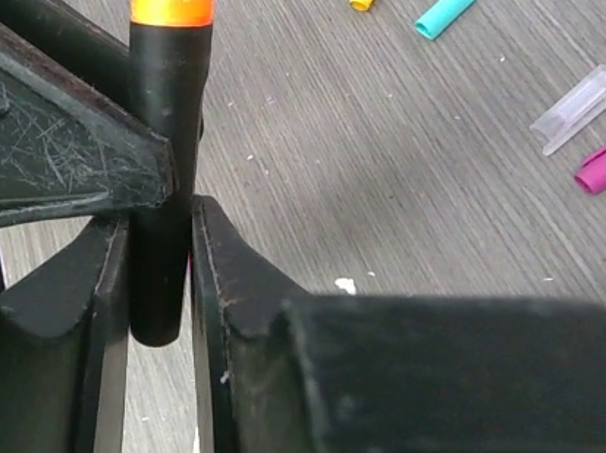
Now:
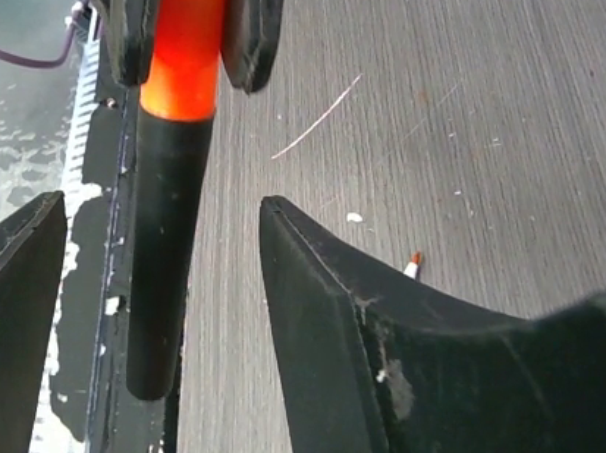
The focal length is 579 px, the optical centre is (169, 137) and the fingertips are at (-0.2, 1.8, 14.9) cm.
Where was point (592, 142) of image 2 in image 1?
[346, 79]
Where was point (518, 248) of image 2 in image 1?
[313, 192]
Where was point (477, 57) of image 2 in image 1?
[234, 26]
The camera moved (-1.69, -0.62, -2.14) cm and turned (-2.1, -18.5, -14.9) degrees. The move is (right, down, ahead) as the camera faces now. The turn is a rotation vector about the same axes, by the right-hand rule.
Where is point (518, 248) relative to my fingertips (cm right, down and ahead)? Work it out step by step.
In image 1: (313, 192)
Lens distortion: small
Without the rotation = (313, 192) rotated by (2.1, 18.5, 14.9) degrees = (513, 244)
Shift in x = 513 − 518 = -5 px, too small to triangulate
Estimated depth ≈ 27.7 cm
Right of the camera ≈ 16.9 cm
Down from the camera ≈ 5.4 cm
From the fingertips = (right, down, depth) − fingertips = (16.9, 5.4, 27.7) − (-0.2, 1.8, 14.9) = (17.1, 3.6, 12.8) cm
If I closed now, would that point be between the fingertips? no
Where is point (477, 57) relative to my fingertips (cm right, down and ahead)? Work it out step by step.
In image 1: (234, 26)
Lens distortion: small
Without the rotation = (234, 26) rotated by (2.1, 18.5, 14.9) degrees = (471, 40)
Shift in y = 40 − 57 = -17 px
Pixels from centre = 40 − 137 = -97 px
Depth = (focal length × move down − pixels from centre × move ahead) ÷ shift = (579 × (-0.62) − (-97) × (-2.14)) ÷ (-17) = (-358.98 − 207.58) ÷ (-17) = -566.56 ÷ (-17) = 33.3 cm
Right of the camera ≈ 17.9 cm
Down from the camera ≈ -4.6 cm
From the fingertips = (right, down, depth) − fingertips = (17.9, -4.6, 33.3) − (-0.2, 1.8, 14.9) = (18.1, -6.4, 18.4) cm
If I closed now, would that point be between the fingertips? no
